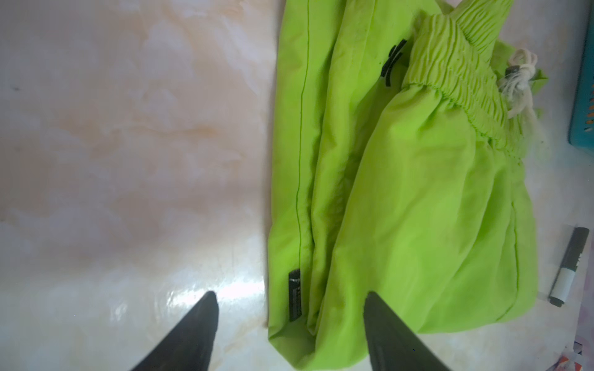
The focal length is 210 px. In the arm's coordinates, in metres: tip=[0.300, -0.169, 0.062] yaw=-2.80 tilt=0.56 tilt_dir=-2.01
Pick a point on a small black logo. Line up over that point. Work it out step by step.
Small black logo: pixel (392, 61)
Spot straight below the gripper: (255, 256)
Gap right in the image ≈ 0.097 m
Gap up in the image ≈ 0.130 m
Image right, in the arm's axes = (cos(yaw), sin(yaw)) = (cos(-2.80), sin(-2.80)) = (-0.942, -0.335)
Image up, in the arm's axes = (-sin(yaw), cos(yaw)) = (0.335, -0.942)
Move = gap right × image right + gap up × image up = 0.097 × (-0.942, -0.335) + 0.130 × (0.335, -0.942) = (-0.048, -0.155) m
Goal = tip + move = (0.300, -0.169) + (-0.048, -0.155) = (0.252, -0.324) m
Length of the move = √((-0.048)² + (-0.155)²) = 0.162 m
Lined up already (within 0.02 m)? 0.162 ≥ 0.02, so no
